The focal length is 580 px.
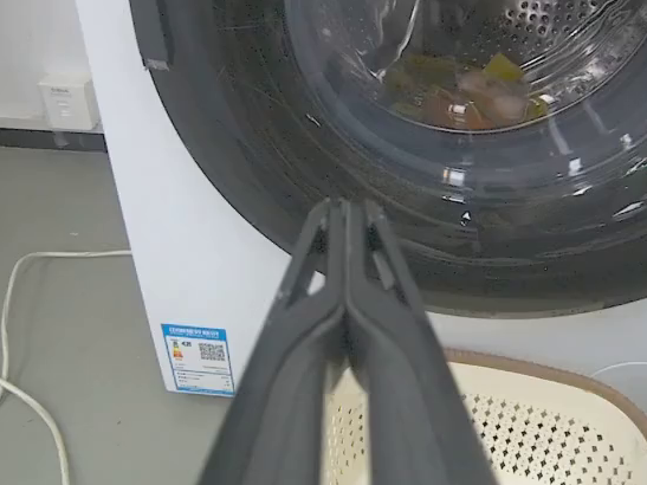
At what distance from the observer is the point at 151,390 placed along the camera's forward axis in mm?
736

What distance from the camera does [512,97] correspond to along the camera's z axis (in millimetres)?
448

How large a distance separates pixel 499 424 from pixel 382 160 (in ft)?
1.017

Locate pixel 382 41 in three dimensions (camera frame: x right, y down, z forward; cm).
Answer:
(4.6, -15.6, 43.8)

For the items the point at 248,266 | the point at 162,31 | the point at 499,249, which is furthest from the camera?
the point at 248,266

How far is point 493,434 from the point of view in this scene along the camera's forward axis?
61.0 centimetres

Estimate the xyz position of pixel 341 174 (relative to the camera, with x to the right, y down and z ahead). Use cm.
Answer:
(1.4, -5.4, 45.8)

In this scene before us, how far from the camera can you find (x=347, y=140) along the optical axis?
46.4 cm

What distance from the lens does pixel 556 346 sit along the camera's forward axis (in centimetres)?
56.6

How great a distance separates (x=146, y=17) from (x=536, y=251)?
334mm

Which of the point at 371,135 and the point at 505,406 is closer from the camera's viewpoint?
the point at 371,135

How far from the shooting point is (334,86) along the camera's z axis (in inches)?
17.74

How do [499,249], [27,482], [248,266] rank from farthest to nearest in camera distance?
[27,482], [248,266], [499,249]

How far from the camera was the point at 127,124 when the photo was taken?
1.543ft

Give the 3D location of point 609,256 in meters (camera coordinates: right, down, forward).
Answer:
(0.220, 0.011, 0.437)

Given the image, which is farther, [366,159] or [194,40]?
[366,159]

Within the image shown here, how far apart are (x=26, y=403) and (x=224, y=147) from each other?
1.584 ft

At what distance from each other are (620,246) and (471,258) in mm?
113

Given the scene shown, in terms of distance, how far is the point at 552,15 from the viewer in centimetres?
40.5

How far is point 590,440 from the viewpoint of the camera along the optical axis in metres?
0.559

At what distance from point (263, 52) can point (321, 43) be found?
0.049m

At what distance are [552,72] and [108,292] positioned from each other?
0.690 meters
